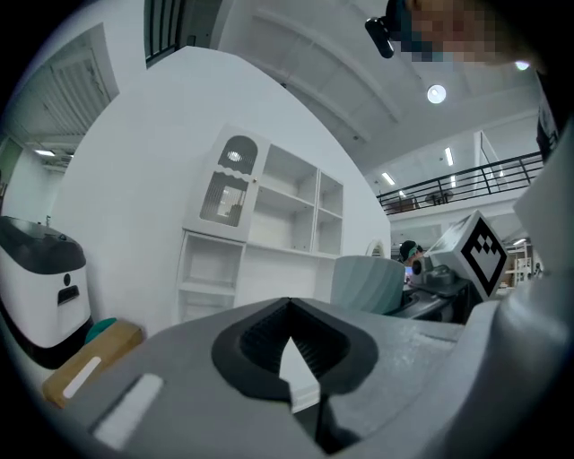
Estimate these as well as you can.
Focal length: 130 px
Q1. how far is it the spot at pixel column 326, row 323 to the spot at pixel column 331, row 327
[millimetres] Number only.
A1. 5

Q2. Camera distance of the spot at pixel column 326, row 323 (millimetres)? Number only.
A2. 66

Q3. Compare the spot at pixel column 331, row 327 with the spot at pixel column 222, row 167: which one is closer to the camera?
A3. spot at pixel column 331, row 327

Q4. The spot at pixel column 222, row 167 and the spot at pixel column 164, row 270: distance (millimetres)? Number only.
A4. 642

